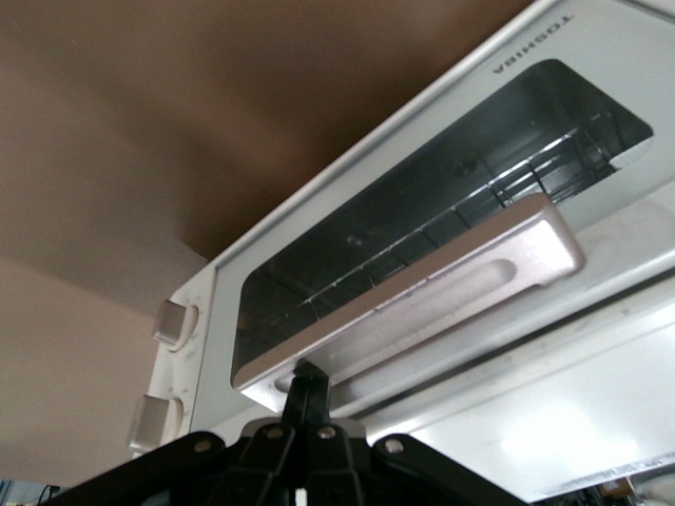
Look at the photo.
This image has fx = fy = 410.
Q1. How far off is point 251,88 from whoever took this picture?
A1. 25.7 centimeters

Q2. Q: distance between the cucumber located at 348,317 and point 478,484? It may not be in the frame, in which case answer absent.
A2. absent

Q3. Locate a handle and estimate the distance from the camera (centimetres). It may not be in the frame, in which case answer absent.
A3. 422,307, 13.3 centimeters

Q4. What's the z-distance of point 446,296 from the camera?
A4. 13.0 centimeters

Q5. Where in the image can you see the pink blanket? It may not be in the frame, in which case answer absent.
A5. absent

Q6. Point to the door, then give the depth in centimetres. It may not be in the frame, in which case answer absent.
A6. 422,244, 28.3 centimeters

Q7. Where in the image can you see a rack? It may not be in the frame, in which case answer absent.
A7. 476,206

